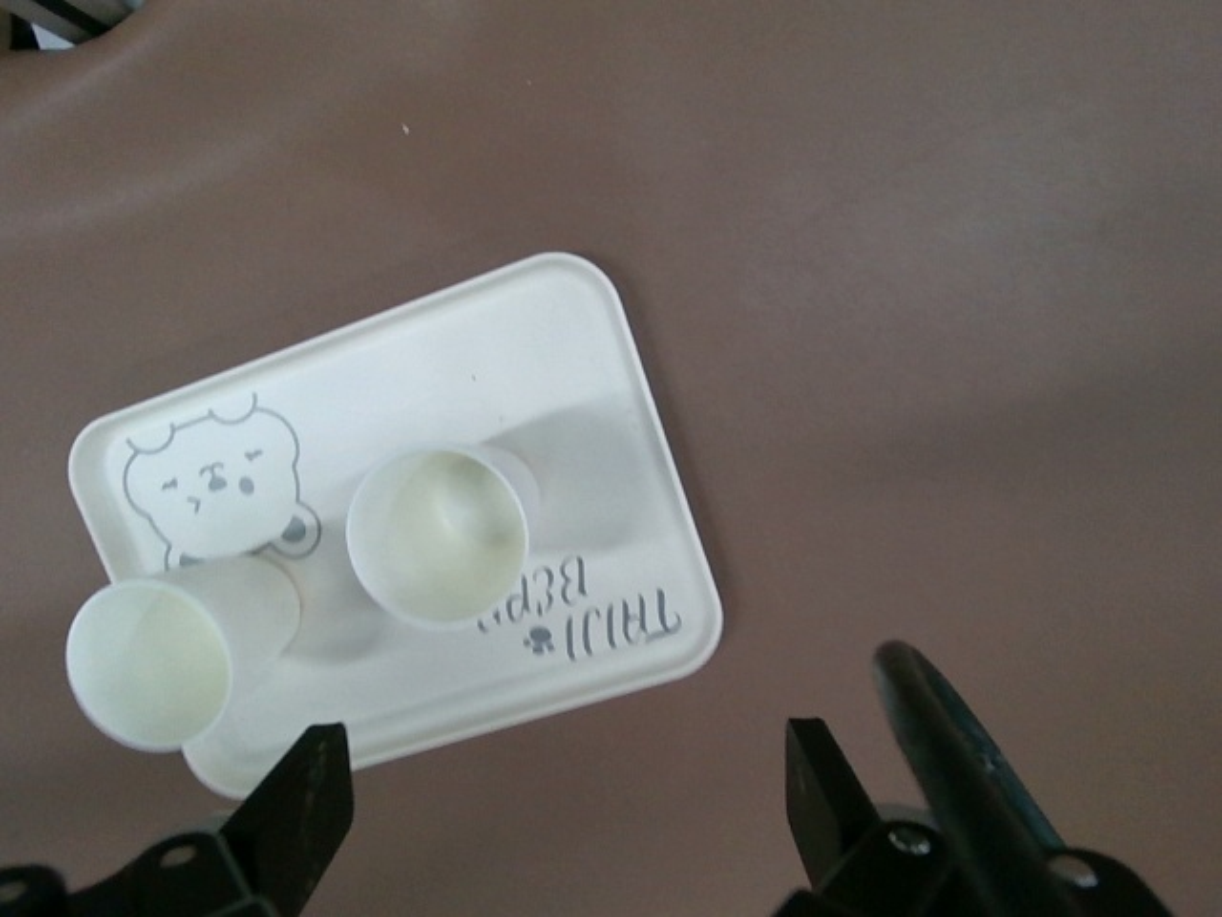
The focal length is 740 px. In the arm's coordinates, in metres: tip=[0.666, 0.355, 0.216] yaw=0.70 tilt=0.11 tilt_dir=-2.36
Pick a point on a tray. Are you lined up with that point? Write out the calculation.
Tray: pixel (642, 413)
Going straight down, the gripper lands at: (637, 525)
Error right in the picture ≈ 0.003 m
Error up in the picture ≈ 0.056 m
Picture right, in the arm's axes = (cos(yaw), sin(yaw)) = (cos(0.70), sin(0.70)) = (0.765, 0.644)
Picture up, in the arm's axes = (-sin(yaw), cos(yaw)) = (-0.644, 0.765)
Move = error right · picture right + error up · picture up = 0.003 · (0.765, 0.644) + 0.056 · (-0.644, 0.765) = (-0.034, 0.045) m
New position = tip + move = (0.666, 0.355) + (-0.034, 0.045) = (0.632, 0.400) m
Distance to move = √((-0.034)² + 0.045²) = 0.056 m
Lined up (within 0.02 m)? 0.056 ≥ 0.02, so no
